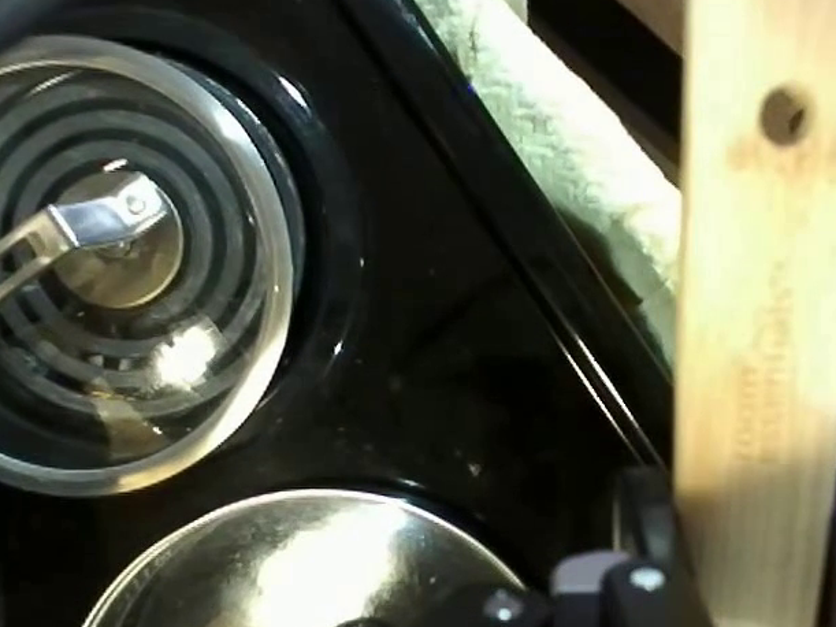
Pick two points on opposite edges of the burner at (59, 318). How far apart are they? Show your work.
True size ≈ 17.8 cm
Opposite edges: (24, 487), (116, 45)
Apparent size = √((116 - 24)² + (487 - 45)²) = 451 px
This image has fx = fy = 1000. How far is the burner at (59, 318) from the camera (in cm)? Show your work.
Distance from the camera = focal length × true size / apparent size = 1000 × 17.8 / 451 = 39.5 cm
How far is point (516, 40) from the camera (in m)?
0.473
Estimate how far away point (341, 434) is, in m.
0.418
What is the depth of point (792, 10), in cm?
12.0
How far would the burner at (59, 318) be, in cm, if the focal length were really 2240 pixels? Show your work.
Distance from the camera = focal length × true size / apparent size = 2240 × 17.8 / 451 = 88.4 cm
